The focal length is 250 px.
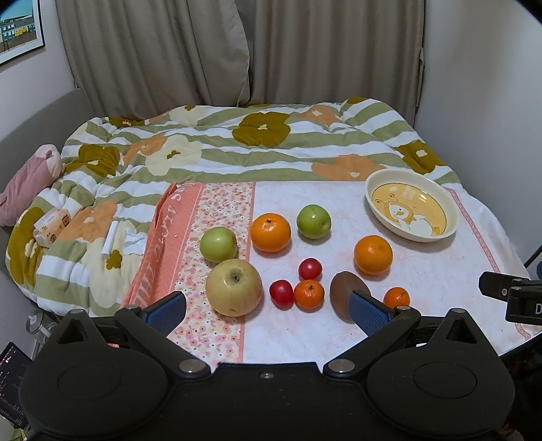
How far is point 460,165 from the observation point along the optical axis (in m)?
0.943

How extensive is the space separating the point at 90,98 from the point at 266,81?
3.882 feet

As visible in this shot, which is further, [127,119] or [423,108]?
[127,119]

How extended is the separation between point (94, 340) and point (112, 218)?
82.5cm

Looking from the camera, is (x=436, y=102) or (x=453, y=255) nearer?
(x=453, y=255)

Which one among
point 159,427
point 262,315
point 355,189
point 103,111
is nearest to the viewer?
point 159,427

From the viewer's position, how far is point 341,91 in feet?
4.211

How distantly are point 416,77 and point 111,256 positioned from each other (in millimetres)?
1729

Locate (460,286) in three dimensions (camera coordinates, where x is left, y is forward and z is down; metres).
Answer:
(-0.314, 0.314, 0.083)

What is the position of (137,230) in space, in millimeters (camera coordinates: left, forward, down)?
(398, 709, -14)

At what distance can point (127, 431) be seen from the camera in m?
0.034

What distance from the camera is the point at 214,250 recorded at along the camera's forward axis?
350mm

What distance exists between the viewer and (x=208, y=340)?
0.969ft

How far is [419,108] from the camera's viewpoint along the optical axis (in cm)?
121.1

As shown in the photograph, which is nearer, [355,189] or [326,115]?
[355,189]

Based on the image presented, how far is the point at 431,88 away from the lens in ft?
3.382

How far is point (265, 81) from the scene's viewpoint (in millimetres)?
1222

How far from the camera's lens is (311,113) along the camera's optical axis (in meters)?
1.144

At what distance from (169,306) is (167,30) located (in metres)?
1.495

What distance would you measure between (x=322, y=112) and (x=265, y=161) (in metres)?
0.529

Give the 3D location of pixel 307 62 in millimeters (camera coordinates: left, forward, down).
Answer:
(-230, 1170, -973)

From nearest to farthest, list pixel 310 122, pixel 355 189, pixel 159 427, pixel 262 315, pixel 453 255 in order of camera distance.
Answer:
1. pixel 159 427
2. pixel 262 315
3. pixel 453 255
4. pixel 355 189
5. pixel 310 122

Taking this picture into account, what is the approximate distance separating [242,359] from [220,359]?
0.027 meters
